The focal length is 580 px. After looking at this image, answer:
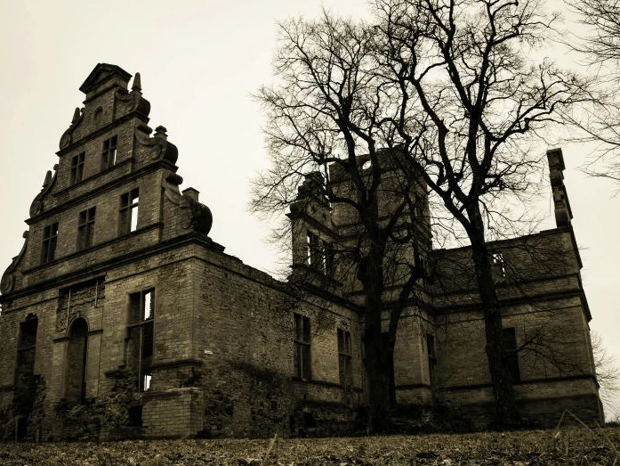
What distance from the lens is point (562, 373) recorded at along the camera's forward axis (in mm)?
24182

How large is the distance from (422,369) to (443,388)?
2.27m

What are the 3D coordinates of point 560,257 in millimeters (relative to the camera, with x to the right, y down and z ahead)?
(10818, 1037, 25125)

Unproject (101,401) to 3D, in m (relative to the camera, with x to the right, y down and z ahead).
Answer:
(-6.50, 5.25, 17.95)

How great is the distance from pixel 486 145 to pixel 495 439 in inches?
395

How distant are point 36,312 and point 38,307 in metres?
0.18

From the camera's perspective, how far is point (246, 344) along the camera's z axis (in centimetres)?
1897

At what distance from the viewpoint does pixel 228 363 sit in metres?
17.9

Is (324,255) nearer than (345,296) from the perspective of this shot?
Yes

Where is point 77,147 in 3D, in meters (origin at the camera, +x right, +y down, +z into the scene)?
(-9.26, -3.40, 22.89)

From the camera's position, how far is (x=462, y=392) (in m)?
25.9

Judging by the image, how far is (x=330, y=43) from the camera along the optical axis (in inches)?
754

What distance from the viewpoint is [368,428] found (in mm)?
16171

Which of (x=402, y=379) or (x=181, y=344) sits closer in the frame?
(x=181, y=344)

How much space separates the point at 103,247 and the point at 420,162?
36.7ft

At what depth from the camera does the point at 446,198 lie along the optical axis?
17.0 meters

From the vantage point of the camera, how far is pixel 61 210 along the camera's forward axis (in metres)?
22.4

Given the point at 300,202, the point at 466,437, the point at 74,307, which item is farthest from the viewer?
the point at 300,202

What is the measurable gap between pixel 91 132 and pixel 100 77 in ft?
7.64

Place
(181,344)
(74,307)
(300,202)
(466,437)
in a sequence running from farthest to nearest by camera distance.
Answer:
(300,202)
(74,307)
(181,344)
(466,437)

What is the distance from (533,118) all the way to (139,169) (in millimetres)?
12962

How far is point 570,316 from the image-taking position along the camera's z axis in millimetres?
24675

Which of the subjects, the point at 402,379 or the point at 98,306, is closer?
the point at 98,306
